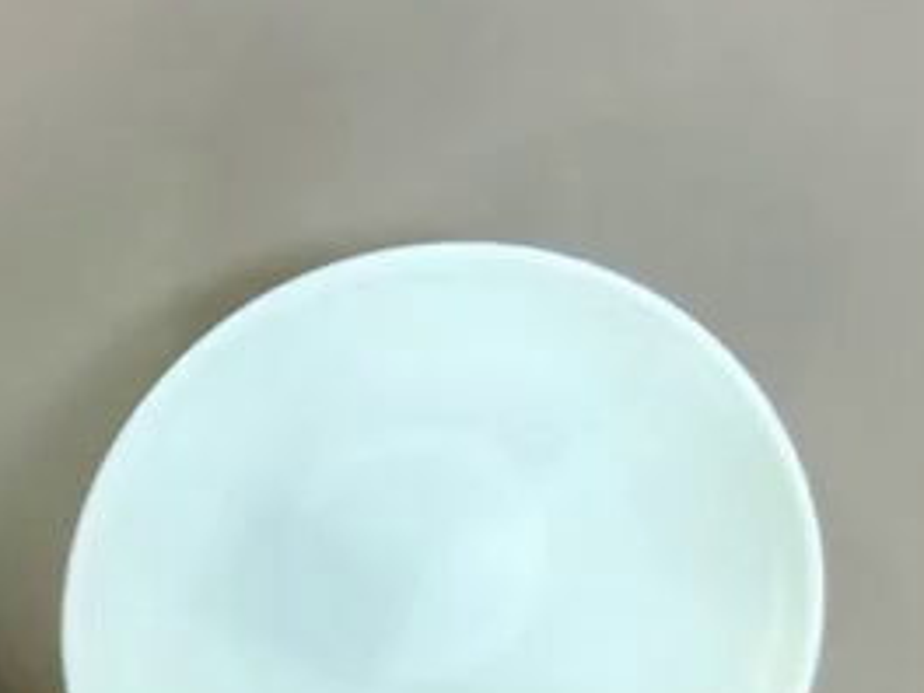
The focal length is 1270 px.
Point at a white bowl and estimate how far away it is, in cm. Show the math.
Location: (442, 603)
Edges: (61, 610), (824, 610)
Span in pixels = 824 - 61 = 763 px
True span ≈ 11.0 cm
Depth = focal length · true span / span in pixels = 1270 · 11.0 / 763 = 18.3 cm
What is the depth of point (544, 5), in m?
0.204
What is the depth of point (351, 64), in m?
0.203
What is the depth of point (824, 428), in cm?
22.7
